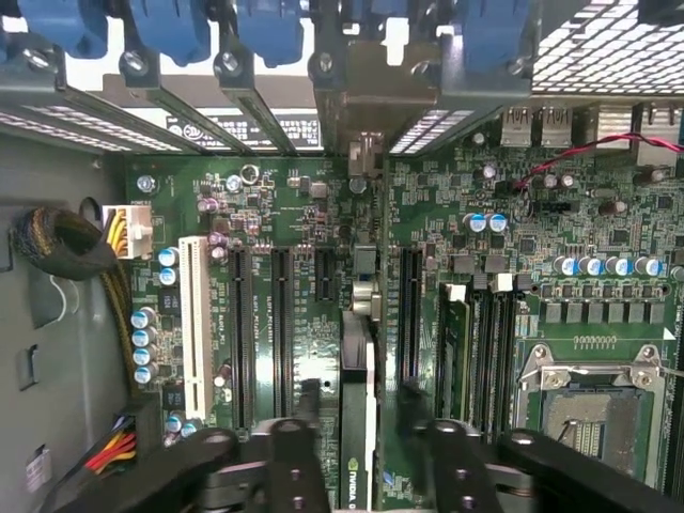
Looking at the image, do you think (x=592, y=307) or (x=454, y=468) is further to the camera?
(x=592, y=307)

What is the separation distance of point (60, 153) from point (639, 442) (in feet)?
0.994

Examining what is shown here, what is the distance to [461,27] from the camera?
0.266ft

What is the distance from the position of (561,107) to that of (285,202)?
0.417ft

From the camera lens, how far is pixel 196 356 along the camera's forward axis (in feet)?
0.651

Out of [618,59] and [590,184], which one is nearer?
[618,59]

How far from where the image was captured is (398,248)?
0.204m

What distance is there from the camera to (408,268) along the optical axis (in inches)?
7.99

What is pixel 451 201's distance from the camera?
202mm

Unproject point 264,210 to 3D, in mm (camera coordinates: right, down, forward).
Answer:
(-37, -25, 202)

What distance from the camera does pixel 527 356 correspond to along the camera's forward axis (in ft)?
0.693

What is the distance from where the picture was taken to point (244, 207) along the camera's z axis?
0.201 meters

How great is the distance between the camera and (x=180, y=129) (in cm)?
14.4

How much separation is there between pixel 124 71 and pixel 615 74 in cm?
14.7

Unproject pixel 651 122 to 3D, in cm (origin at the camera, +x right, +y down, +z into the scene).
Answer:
(12.7, -5.7, 17.0)

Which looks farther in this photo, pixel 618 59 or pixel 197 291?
pixel 197 291

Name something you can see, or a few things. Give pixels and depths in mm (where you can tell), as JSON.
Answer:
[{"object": "motherboard", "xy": [533, 234], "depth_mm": 204}, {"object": "gpu", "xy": [359, 428]}]

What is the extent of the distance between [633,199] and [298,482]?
207 millimetres
